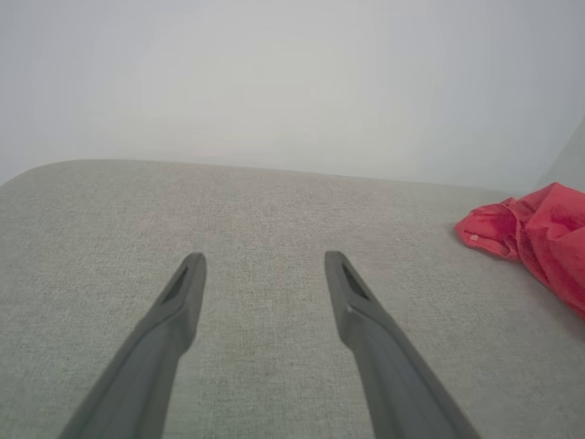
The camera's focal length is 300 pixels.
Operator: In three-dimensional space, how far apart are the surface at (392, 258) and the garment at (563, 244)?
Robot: 5.9 inches
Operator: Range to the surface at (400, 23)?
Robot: 18.4 inches
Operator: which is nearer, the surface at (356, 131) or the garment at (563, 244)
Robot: the garment at (563, 244)
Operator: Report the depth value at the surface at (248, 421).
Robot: 6.4 inches
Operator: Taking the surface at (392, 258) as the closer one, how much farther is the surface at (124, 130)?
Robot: 8.1 inches
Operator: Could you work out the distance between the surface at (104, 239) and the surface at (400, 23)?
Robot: 20.3 inches
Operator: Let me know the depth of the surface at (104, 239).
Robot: 9.9 inches
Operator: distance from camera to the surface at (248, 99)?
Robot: 19.5 inches
